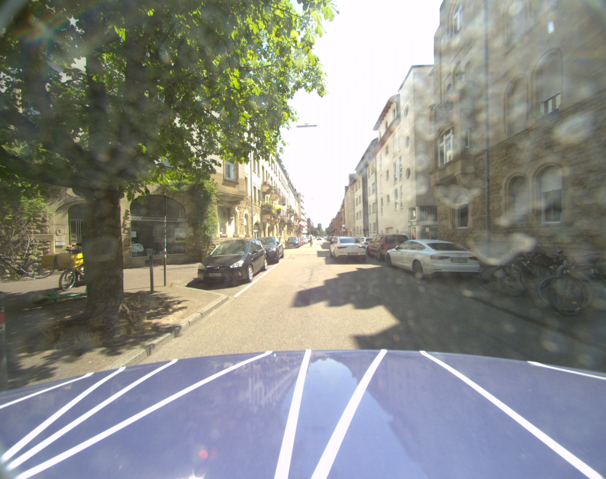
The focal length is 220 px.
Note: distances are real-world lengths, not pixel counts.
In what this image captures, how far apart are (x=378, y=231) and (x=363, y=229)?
383 inches

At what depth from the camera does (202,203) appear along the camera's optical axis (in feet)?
45.7

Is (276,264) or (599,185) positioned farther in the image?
(276,264)

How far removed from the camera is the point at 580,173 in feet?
21.8

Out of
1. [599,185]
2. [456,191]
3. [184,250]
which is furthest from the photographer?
[184,250]

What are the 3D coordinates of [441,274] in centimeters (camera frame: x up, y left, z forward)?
(-109, -433, 684)

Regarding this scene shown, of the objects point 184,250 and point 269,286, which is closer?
point 269,286

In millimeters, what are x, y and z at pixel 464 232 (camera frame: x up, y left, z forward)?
(366, -8995, 12165)

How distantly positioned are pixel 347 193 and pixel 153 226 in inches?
1888

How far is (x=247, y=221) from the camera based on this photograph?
22.6m

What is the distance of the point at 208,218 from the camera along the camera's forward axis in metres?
14.1

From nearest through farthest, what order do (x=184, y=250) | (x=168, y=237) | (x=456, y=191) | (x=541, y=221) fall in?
1. (x=541, y=221)
2. (x=456, y=191)
3. (x=184, y=250)
4. (x=168, y=237)

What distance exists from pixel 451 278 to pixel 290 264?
8.36 meters

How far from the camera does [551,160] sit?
749 cm

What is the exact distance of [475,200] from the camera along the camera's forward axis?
36.6ft

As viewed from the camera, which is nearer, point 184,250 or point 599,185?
point 599,185

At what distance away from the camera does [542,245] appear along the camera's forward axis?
7.82 metres

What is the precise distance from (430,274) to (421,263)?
1.68ft

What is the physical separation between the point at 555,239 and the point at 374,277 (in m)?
6.16

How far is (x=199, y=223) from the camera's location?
13.7 meters

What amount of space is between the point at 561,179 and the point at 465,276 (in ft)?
16.3

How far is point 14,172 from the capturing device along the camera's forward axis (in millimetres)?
2918

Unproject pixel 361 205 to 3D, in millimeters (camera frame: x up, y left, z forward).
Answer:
(6130, -10525, 39545)
